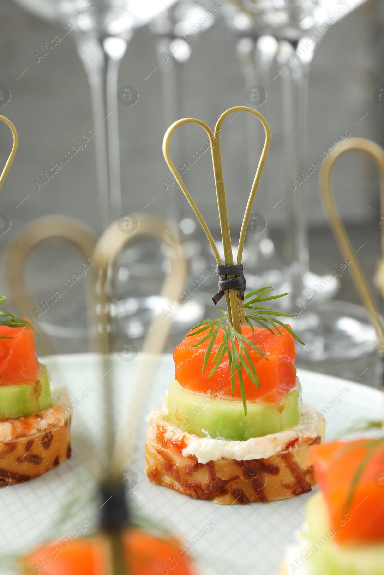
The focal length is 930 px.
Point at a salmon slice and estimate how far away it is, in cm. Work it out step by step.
Location: (220, 379)
Endpoints: (175, 368), (294, 365)
Span in the image = sqrt((294 - 175)^2 + (368 - 365)^2) = 119 px
Actual span: about 3.0 cm
Distance from the camera = focal length * actual span / span in the image = 930 * 3.0 / 119 = 23.4 cm
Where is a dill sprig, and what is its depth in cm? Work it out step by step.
Location: (240, 340)
Endpoints: (208, 378), (272, 288)
Span in the image = sqrt((272 - 208)^2 + (378 - 288)^2) = 110 px
Actual span: about 2.7 cm
Distance from the camera = focal length * actual span / span in the image = 930 * 2.7 / 110 = 22.8 cm
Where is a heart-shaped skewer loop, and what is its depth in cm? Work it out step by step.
Location: (221, 199)
Endpoints: (220, 116), (239, 332)
Span in the image = sqrt((239 - 220)^2 + (332 - 116)^2) = 217 px
Actual span: about 5.0 cm
Distance from the camera = focal length * actual span / span in the image = 930 * 5.0 / 217 = 21.4 cm
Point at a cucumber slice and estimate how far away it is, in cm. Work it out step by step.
Location: (230, 414)
Endpoints: (168, 411), (299, 417)
Span in the image = sqrt((299 - 168)^2 + (417 - 411)^2) = 131 px
Actual span: about 3.3 cm
Distance from the camera = focal length * actual span / span in the image = 930 * 3.3 / 131 = 23.4 cm
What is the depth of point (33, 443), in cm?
24.0
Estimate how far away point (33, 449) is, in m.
0.24
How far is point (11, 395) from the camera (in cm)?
23.8
